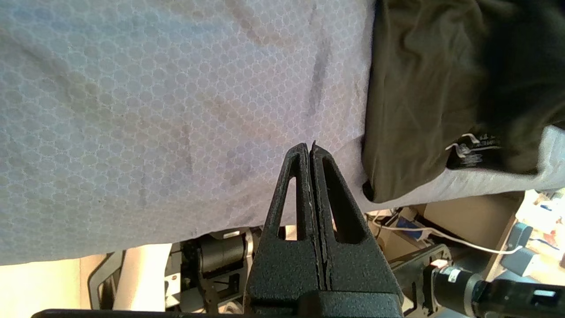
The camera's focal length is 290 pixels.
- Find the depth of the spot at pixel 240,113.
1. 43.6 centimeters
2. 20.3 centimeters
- 2
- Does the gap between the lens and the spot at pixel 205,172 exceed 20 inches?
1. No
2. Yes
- 1
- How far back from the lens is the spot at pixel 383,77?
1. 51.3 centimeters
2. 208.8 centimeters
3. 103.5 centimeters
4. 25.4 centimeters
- 4
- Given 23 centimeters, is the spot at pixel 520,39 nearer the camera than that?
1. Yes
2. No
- 2
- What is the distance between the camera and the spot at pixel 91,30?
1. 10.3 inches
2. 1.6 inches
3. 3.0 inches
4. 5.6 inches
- 4
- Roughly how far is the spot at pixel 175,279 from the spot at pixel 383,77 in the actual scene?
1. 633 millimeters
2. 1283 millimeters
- 1
